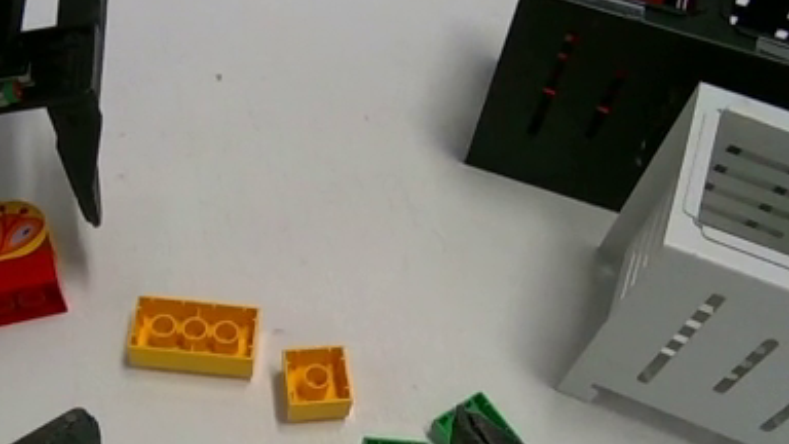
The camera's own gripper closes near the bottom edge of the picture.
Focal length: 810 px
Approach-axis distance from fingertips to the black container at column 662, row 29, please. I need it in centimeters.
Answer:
28.7 cm
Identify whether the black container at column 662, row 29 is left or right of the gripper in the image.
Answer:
right
